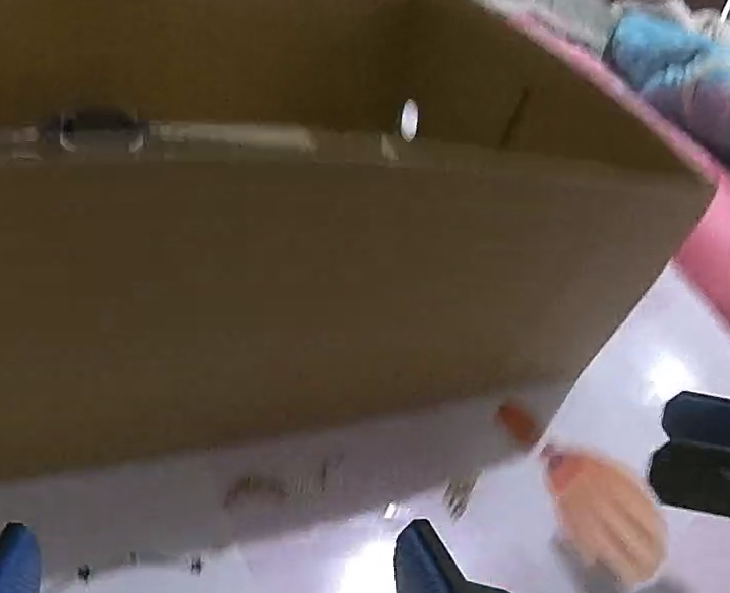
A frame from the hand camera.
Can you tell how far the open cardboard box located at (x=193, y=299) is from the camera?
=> Around 5.1 inches
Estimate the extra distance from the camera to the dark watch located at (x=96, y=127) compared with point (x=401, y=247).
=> Around 4.8 inches
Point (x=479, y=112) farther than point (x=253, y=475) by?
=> Around 5.3 inches
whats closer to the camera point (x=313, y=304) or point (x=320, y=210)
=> Point (x=320, y=210)
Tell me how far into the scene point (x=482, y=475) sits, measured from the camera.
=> Around 8.6 inches
